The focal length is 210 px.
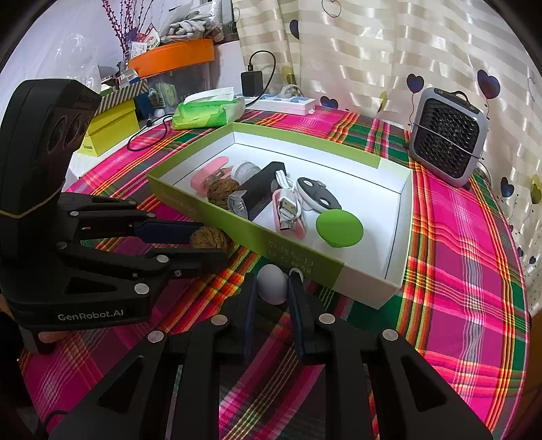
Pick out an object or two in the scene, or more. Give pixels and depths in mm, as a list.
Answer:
- small white ball [272,283]: 120 mm

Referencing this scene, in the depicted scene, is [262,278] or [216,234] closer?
[262,278]

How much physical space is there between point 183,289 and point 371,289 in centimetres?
12.9

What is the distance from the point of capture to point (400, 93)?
12.24 inches

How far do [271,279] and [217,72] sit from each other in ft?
2.243

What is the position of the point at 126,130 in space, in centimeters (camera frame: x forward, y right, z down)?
(39.6, -36.6, -24.5)

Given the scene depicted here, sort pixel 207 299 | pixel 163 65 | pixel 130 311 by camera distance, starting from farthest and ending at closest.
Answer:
1. pixel 163 65
2. pixel 207 299
3. pixel 130 311

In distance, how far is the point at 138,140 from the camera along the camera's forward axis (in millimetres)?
366

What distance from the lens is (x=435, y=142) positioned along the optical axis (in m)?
0.216

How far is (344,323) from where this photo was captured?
0.074 metres

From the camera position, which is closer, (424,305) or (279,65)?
(424,305)

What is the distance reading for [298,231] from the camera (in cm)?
15.6

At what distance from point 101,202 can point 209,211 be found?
3.72 inches

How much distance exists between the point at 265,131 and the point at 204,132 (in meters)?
0.155

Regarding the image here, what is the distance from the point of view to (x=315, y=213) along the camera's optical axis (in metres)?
0.184

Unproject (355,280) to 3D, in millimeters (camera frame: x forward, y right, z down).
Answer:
(113, 51, 32)

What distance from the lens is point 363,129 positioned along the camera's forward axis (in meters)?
0.349

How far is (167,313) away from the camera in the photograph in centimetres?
12.7
